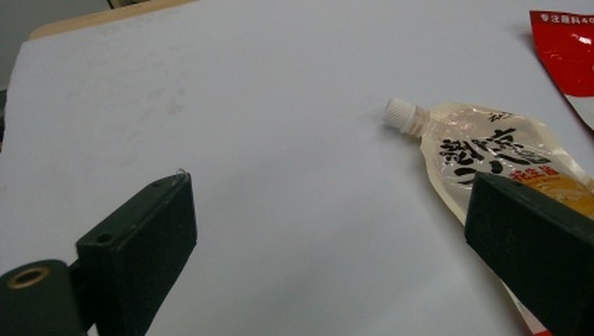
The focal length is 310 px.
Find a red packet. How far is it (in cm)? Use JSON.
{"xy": [562, 30], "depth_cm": 26.3}
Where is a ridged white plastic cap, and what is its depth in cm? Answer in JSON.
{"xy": [398, 116], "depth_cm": 19.5}
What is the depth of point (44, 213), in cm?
18.1
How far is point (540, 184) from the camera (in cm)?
16.1
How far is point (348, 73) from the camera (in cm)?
25.3
